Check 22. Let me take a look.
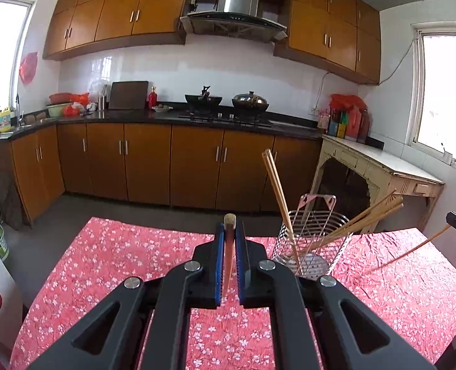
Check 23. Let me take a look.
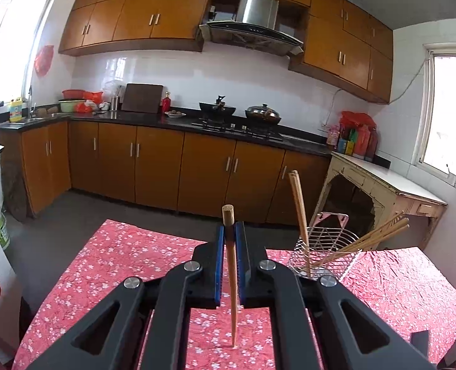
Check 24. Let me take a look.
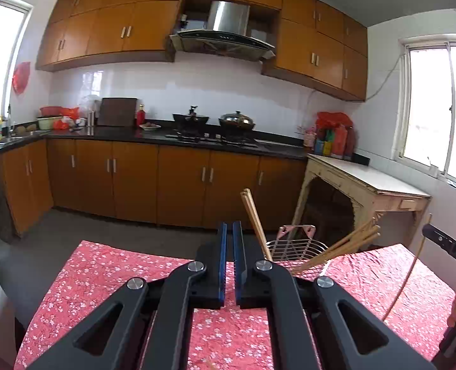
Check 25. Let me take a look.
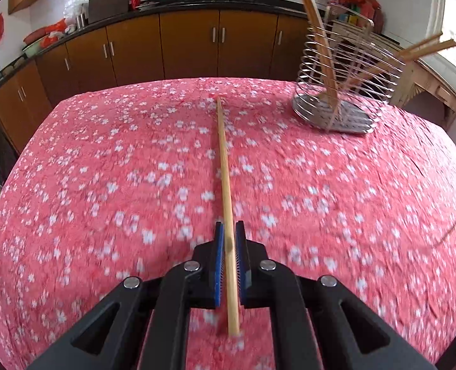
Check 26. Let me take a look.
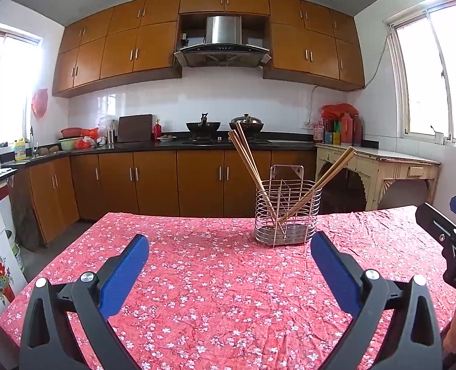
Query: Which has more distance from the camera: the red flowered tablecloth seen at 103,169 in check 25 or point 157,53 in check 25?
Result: point 157,53 in check 25
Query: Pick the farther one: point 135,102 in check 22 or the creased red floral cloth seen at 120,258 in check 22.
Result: point 135,102 in check 22
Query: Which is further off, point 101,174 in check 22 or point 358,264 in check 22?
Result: point 101,174 in check 22
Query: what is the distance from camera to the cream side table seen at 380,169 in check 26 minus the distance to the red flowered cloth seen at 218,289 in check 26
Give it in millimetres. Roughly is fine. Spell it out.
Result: four hundred sixty-four millimetres
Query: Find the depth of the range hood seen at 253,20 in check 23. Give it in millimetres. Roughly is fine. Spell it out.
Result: one thousand one hundred ninety-one millimetres
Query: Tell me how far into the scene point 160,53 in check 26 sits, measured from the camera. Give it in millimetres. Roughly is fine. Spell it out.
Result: one thousand four hundred three millimetres
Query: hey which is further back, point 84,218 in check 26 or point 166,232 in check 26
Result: point 84,218 in check 26
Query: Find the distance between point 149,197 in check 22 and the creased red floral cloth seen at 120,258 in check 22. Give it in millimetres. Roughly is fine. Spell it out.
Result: one thousand two hundred sixty millimetres
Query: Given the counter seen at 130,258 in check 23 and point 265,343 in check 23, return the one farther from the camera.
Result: the counter seen at 130,258 in check 23
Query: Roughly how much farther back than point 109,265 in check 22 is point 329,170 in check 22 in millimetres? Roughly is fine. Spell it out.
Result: one thousand one hundred five millimetres
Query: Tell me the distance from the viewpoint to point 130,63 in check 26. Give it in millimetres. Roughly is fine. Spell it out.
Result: one thousand four hundred six millimetres
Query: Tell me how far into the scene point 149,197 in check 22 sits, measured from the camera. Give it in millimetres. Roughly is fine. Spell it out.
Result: one thousand five hundred sixteen millimetres
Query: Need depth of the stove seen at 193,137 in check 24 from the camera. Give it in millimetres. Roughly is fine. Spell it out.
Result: one thousand four hundred fifty-eight millimetres
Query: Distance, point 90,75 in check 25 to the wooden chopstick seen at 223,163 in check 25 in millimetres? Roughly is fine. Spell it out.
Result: one thousand five hundred twenty-one millimetres
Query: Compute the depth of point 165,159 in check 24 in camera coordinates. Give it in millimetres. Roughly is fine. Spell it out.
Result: one thousand three hundred thirty-nine millimetres
